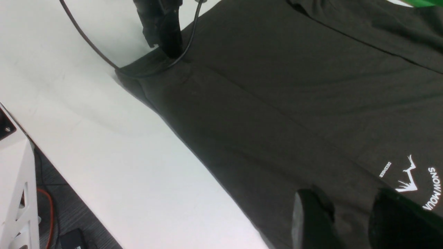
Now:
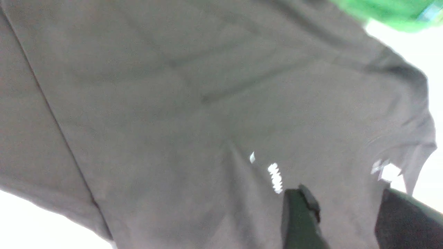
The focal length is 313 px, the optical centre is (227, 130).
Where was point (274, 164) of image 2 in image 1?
[433, 168]
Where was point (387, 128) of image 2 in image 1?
out of view
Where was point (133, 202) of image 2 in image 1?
[302, 171]
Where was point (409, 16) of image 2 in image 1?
out of view
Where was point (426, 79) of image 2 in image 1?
out of view
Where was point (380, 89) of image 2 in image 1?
out of view
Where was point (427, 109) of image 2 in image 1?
out of view
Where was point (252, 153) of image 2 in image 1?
[411, 154]
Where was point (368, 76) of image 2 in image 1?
out of view
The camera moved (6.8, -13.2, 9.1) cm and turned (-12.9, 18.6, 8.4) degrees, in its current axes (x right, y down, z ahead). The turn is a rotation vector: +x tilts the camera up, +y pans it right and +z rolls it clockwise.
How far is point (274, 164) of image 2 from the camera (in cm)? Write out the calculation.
Match in image 1: (433, 168)
Lens distortion: small
Without the rotation = (433, 168) rotated by (12.9, -18.6, -8.4) degrees = (308, 77)
Parallax in y = 77 - 164 = -87 px
Pixels from centre = 77 - 130 = -53 px
Depth = (focal length * move down - pixels from centre * move ahead) / parallax = (313 * (-13.2) - (-53) * 9.1) / (-87) = (-4131.6 - (-482.3)) / (-87) = -3649.3 / (-87) = 41.9 cm
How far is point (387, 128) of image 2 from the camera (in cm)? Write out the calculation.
Match in image 1: out of view, so can't triangulate
Estimated depth ~ 47.2 cm
